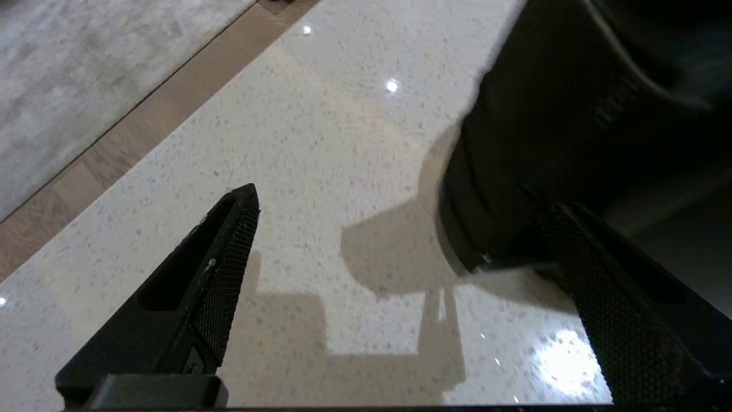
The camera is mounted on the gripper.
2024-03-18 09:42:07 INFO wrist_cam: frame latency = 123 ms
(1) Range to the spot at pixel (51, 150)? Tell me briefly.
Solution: The spot at pixel (51, 150) sits about 144.7 centimetres away.
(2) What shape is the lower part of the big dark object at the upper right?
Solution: It has a rounded, roughly cylindrical shape.
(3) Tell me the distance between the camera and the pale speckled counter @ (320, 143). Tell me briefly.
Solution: Close to 26.2 centimetres.
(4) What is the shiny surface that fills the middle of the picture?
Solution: It is a pale speckled counter.
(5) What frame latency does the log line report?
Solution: The log line reports a frame latency of 123 ms.
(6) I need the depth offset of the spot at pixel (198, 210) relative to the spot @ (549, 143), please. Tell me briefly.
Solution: That's about 14.9 centimetres.
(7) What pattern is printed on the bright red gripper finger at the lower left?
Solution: The gripper finger at the lower left is black, not bright red, and it has a textured pad rather than a printed pattern.
